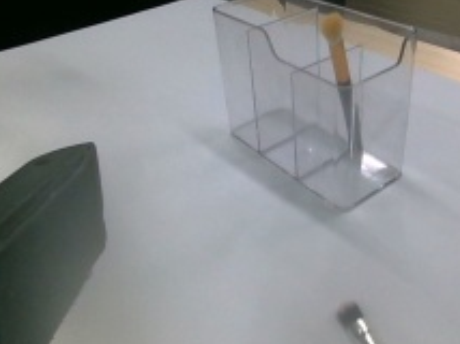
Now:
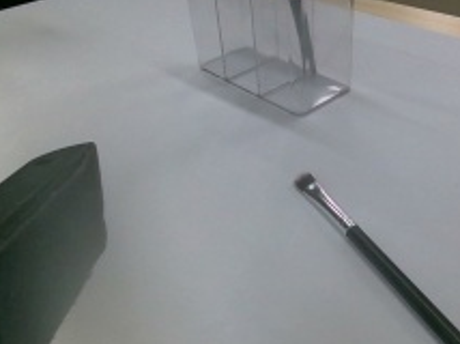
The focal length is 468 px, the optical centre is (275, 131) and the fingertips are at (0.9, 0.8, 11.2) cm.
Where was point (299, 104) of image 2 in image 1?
[343, 194]
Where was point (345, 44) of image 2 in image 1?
[399, 117]
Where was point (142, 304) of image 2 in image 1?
out of view
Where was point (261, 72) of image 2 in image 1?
[299, 144]
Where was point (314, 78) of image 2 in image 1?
[361, 158]
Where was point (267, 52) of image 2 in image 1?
[306, 117]
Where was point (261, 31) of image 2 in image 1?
[300, 99]
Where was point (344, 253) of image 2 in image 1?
out of view
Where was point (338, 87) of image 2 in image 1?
[388, 172]
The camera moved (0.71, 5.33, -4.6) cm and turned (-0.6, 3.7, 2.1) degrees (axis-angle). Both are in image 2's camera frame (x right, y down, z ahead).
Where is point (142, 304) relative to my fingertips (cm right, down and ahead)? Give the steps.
In image 1: out of view, so can't triangulate
Depth ≈ 20.4 cm
Right of the camera = (x − centre x) × depth / focal length = (142 − 275) × 20.4 / 468 = -5.8 cm
Down from the camera = (y − centre y) × depth / focal length = (304 − 131) × 20.4 / 468 = 7.5 cm
From the fingertips = (right, down, depth) − fingertips = (-5.8, 7.5, 20.4) − (0.9, 0.8, 11.2) = (-6.7, 6.7, 9.2) cm
Is that point where the fingertips would close? no
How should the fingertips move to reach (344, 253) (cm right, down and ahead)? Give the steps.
In image 1: out of view, so can't triangulate
Depth ≈ 22.1 cm
Right of the camera = (x − centre x) × depth / focal length = (344 − 275) × 22.1 / 468 = 3.3 cm
Down from the camera = (y − centre y) × depth / focal length = (253 − 131) × 22.1 / 468 = 5.8 cm
From the fingertips = (right, down, depth) − fingertips = (3.3, 5.8, 22.1) − (0.9, 0.8, 11.2) = (2.4, 5.0, 10.9) cm
Is that point where the fingertips would close? no
